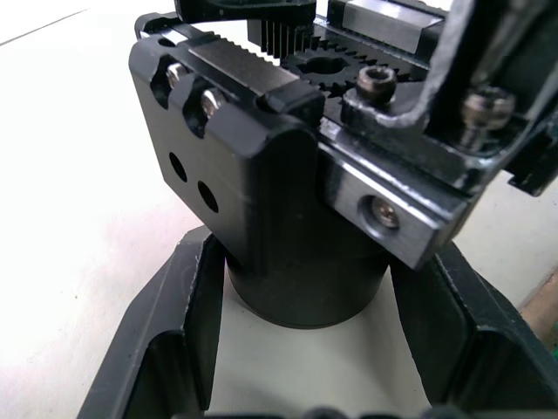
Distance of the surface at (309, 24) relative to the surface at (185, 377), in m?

Somewhere around 0.074 meters.

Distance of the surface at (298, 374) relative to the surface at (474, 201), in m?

Somewhere around 0.061 meters.

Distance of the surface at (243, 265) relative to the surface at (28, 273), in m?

Somewhere around 0.081 meters.

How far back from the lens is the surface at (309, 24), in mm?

Approximately 73 millimeters.

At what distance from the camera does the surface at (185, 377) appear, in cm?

It's roughly 6.1 centimeters from the lens.

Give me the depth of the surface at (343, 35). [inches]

It's 2.8 inches away.

